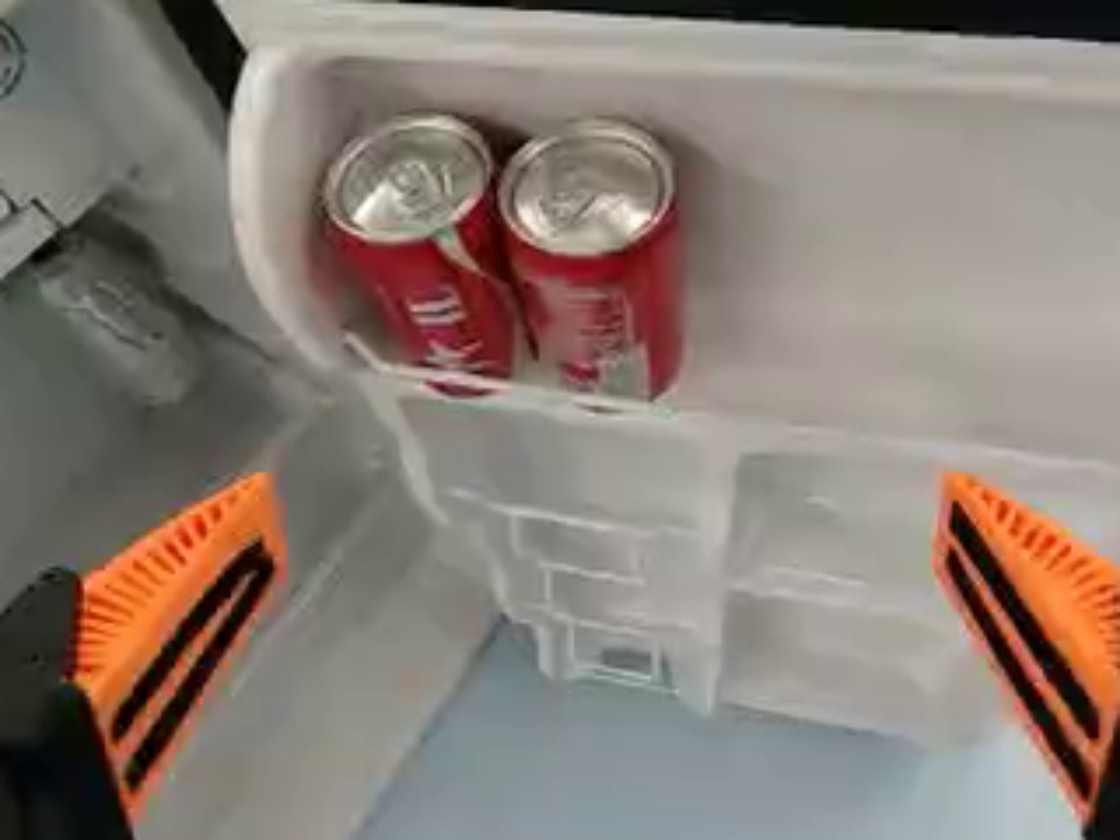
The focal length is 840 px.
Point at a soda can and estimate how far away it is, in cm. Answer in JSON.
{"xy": [596, 271], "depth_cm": 24.7}
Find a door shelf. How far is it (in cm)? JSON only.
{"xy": [1058, 257], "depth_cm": 27.1}
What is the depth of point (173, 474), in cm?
67.7
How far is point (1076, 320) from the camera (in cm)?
28.9
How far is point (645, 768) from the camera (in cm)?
76.6
